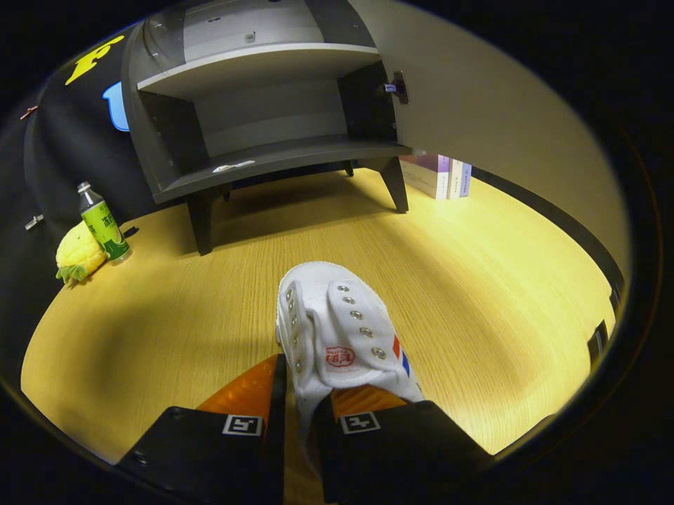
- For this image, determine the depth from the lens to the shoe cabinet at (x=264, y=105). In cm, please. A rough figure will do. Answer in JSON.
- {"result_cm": 40}
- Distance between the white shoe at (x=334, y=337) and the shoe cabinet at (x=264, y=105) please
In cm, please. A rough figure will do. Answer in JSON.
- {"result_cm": 54}
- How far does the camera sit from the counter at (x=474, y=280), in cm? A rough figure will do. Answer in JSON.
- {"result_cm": 22}
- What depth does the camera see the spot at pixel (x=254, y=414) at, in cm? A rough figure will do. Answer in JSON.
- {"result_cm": 7}
